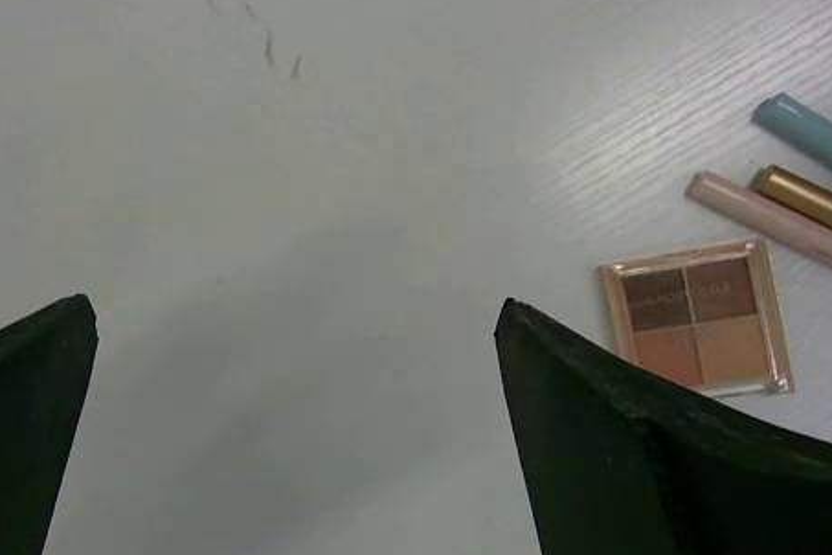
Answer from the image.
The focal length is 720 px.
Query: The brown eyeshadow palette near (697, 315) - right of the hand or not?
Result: Yes.
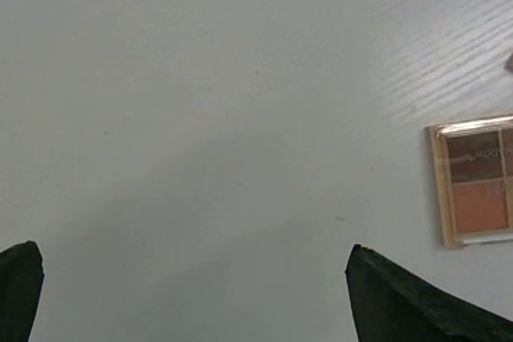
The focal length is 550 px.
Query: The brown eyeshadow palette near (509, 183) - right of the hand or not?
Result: Yes.
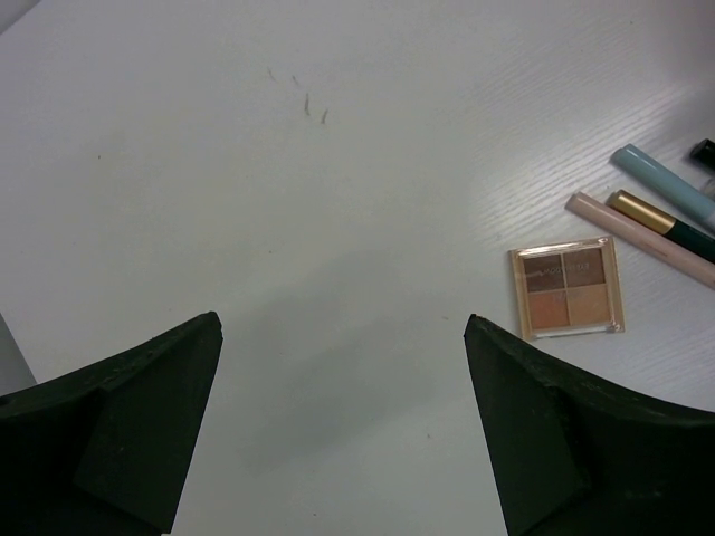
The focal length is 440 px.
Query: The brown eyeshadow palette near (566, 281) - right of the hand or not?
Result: Yes.
